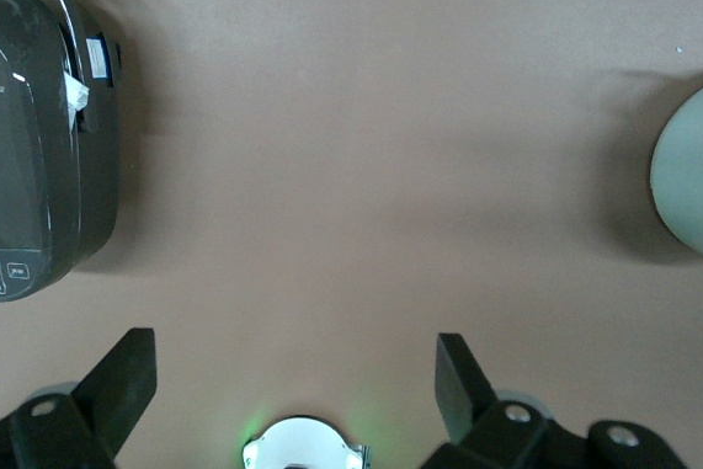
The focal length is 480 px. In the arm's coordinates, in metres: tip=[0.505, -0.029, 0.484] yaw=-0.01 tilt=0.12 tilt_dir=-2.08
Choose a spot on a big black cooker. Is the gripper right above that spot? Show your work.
Big black cooker: pixel (3, 124)
Going straight down, the gripper lands at: (339, 155)
Gap right in the image ≈ -0.315 m
Gap up in the image ≈ 0.061 m
Image right, in the arm's axes = (cos(yaw), sin(yaw)) = (cos(-0.01), sin(-0.01)) = (1.000, -0.010)
Image up, in the arm's axes = (-sin(yaw), cos(yaw)) = (0.010, 1.000)
Move = gap right × image right + gap up × image up = -0.315 × (1.000, -0.010) + 0.061 × (0.010, 1.000) = (-0.314, 0.064) m
New position = tip + move = (0.505, -0.029) + (-0.314, 0.064) = (0.191, 0.035) m
Distance to move = √((-0.314)² + 0.064²) = 0.320 m
Lined up (within 0.02 m)? 0.320 ≥ 0.02, so no
